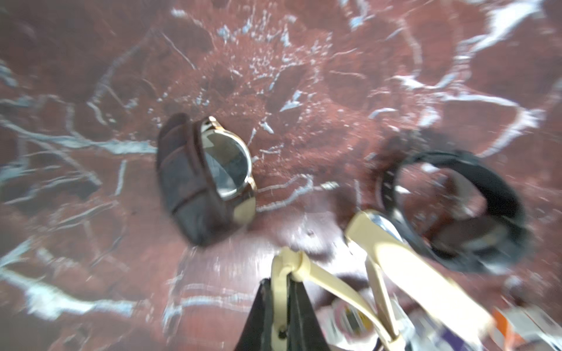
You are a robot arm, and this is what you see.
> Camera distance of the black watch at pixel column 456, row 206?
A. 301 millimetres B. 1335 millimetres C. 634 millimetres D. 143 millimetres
D.
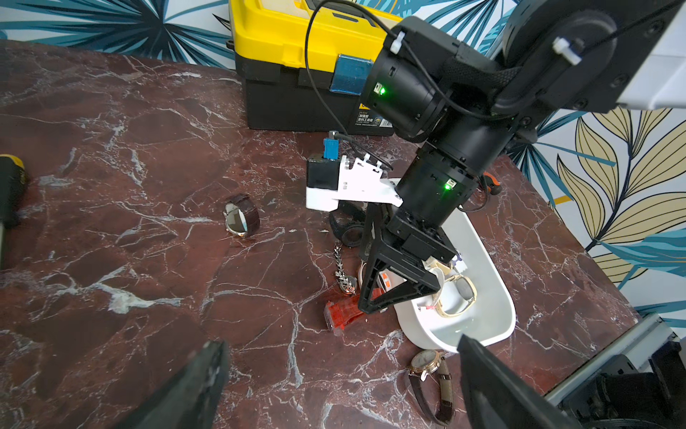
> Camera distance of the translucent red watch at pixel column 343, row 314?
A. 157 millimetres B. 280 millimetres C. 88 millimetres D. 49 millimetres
B.
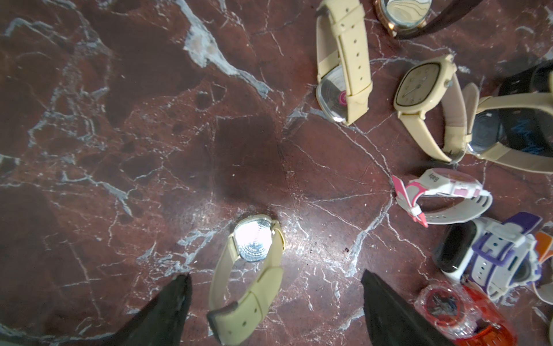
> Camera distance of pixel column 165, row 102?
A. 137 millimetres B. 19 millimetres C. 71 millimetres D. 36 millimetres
A.
